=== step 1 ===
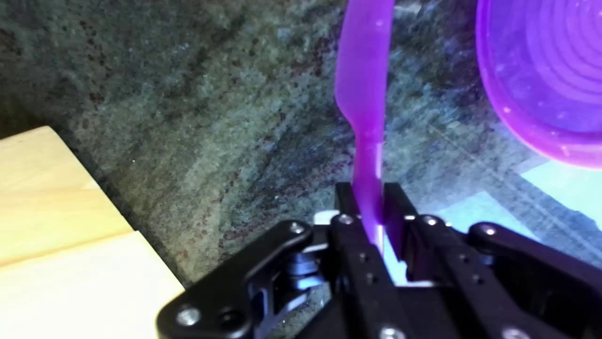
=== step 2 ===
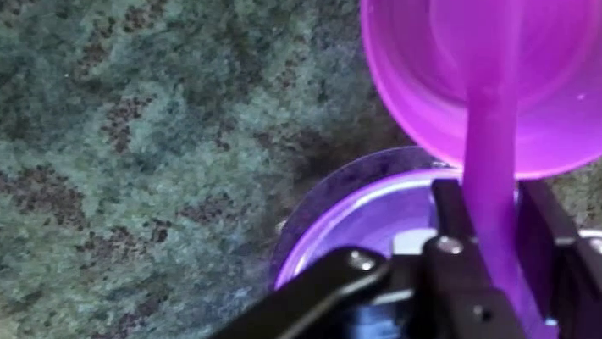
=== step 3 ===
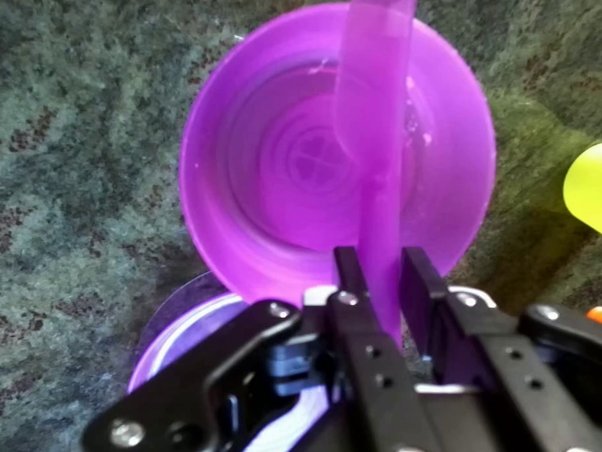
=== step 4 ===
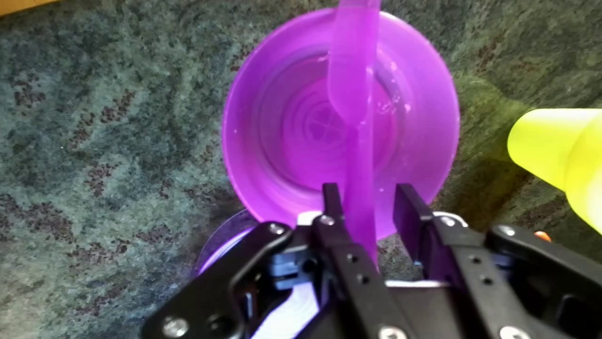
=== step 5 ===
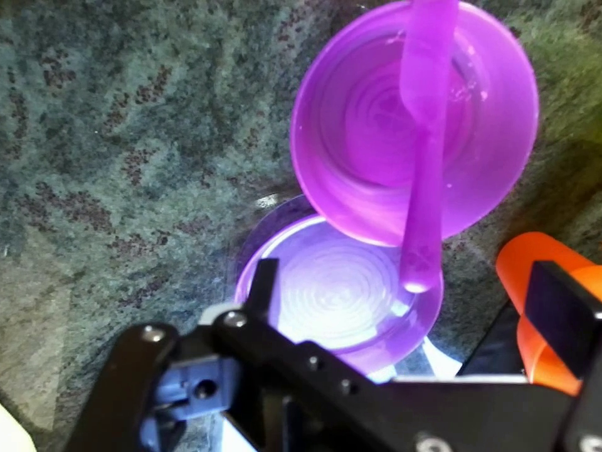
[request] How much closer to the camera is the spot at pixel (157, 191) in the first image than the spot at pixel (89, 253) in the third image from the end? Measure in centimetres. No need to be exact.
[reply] 6 centimeters
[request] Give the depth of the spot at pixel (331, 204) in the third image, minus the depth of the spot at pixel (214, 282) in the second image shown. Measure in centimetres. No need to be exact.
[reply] -14 centimeters
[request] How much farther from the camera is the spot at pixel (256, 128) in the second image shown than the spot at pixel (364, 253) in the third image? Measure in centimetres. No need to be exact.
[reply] 18 centimeters
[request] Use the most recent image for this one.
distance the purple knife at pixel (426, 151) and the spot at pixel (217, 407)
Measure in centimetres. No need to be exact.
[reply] 15 centimeters
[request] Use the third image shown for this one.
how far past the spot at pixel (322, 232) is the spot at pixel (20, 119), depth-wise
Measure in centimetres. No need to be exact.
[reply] 4 centimeters
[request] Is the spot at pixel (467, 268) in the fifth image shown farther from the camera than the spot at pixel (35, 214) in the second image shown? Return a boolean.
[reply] True
